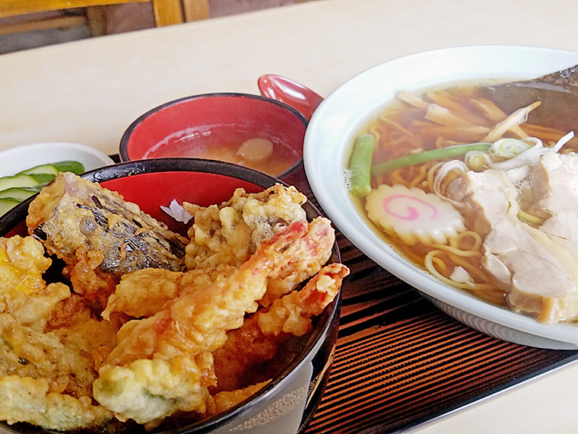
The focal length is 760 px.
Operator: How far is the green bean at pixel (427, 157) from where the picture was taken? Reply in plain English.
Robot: Somewhere near 48.9 cm.
